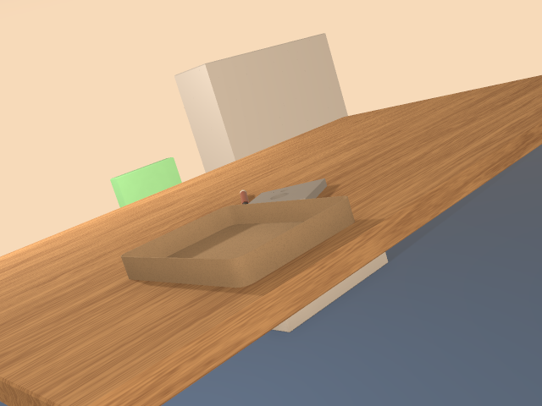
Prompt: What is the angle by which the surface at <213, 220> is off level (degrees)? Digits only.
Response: 90

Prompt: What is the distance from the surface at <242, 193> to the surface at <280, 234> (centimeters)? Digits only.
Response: 40

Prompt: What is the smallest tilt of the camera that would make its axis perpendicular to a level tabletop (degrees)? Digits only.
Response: 79

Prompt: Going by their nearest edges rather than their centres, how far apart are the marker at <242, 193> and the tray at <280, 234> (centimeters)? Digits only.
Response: 7

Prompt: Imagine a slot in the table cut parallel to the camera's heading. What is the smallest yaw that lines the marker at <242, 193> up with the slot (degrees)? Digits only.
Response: 1

